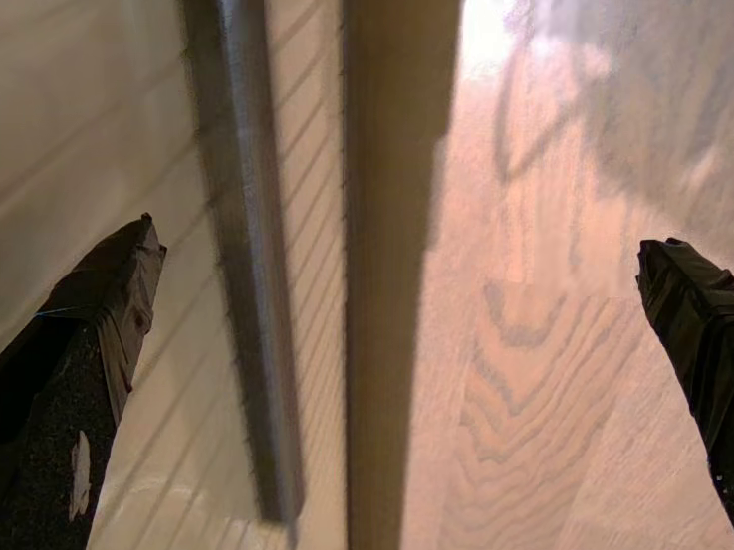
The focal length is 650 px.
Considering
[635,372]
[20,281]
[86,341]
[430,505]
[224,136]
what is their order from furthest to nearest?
1. [430,505]
2. [635,372]
3. [224,136]
4. [20,281]
5. [86,341]

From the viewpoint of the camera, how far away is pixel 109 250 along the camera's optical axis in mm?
123

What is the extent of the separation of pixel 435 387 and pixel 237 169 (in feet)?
1.541

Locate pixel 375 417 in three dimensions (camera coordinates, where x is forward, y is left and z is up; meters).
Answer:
(0.657, -0.009, -0.143)

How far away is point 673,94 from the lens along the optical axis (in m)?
0.400

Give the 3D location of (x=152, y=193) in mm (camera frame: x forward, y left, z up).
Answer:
(158, 52, 20)

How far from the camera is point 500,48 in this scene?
1.316 ft

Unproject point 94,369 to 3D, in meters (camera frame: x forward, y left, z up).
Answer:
(0.099, 0.042, -0.015)

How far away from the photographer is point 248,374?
22.3 centimetres

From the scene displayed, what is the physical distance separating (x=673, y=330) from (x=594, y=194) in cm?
34.5

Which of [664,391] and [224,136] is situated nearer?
[224,136]

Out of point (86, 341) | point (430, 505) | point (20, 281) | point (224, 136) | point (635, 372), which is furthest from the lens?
point (430, 505)

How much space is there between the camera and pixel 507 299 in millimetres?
528

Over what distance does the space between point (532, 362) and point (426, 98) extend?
254 millimetres

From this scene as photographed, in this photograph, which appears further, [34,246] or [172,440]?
[172,440]

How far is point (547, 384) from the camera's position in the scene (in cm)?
57.9

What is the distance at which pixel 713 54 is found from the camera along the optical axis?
381 millimetres

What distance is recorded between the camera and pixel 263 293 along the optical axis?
196 millimetres

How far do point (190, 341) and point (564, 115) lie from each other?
0.316 meters

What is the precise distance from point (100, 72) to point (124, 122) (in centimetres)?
1.3

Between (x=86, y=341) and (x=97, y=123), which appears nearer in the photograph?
(x=86, y=341)

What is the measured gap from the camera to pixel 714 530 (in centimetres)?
65.6

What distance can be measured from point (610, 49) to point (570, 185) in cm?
9.7
